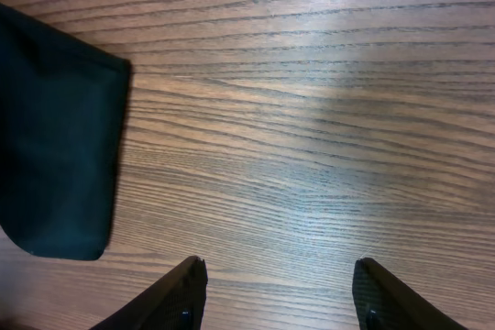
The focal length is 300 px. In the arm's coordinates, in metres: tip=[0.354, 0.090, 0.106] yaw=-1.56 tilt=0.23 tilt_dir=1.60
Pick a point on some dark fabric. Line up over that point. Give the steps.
Dark fabric: at (58, 82)
Going straight down, the gripper lands at: (318, 146)
Gap right in the picture: about -0.196 m
Gap up in the picture: about 0.035 m
Picture right, in the arm's axes = (cos(yaw), sin(yaw)) = (cos(-1.56), sin(-1.56)) = (0.011, -1.000)
Picture up, in the arm's axes = (-sin(yaw), cos(yaw)) = (1.000, 0.011)
Move = gap right * picture right + gap up * picture up = -0.196 * (0.011, -1.000) + 0.035 * (1.000, 0.011) = (0.033, 0.196) m
Goal = tip + move = (0.354, 0.090) + (0.033, 0.196) = (0.387, 0.286) m
Length of the move = sqrt(0.033^2 + 0.196^2) = 0.199 m
Lined up before moving (within 0.02 m)? 0.199 >= 0.02, so no
